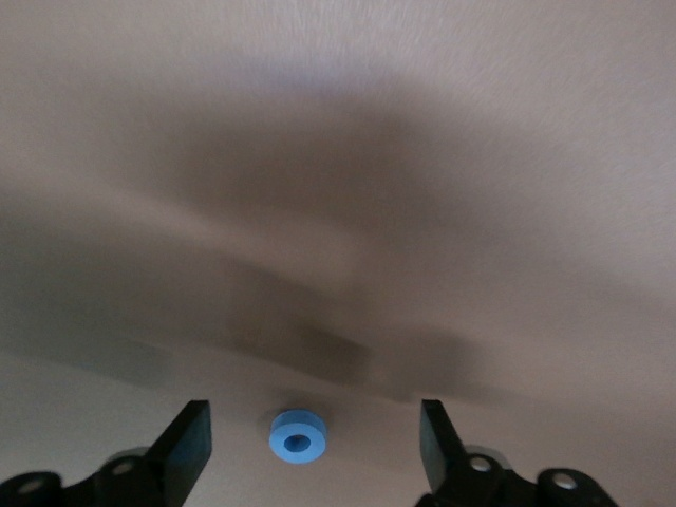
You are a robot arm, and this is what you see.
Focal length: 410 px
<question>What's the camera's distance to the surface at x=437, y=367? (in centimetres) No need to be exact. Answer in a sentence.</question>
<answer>The surface at x=437, y=367 is at a depth of 17 cm.</answer>
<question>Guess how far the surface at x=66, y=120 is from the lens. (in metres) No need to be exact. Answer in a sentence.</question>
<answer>The surface at x=66, y=120 has a depth from the camera of 0.13 m.</answer>
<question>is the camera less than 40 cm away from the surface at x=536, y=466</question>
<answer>yes</answer>
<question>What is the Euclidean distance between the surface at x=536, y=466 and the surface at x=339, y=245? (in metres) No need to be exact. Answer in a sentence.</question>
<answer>distance from the surface at x=536, y=466 to the surface at x=339, y=245 is roughly 0.15 m</answer>
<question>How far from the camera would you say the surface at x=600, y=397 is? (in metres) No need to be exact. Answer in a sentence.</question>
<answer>In camera coordinates, the surface at x=600, y=397 has a depth of 0.18 m.</answer>
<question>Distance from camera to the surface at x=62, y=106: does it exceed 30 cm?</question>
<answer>no</answer>
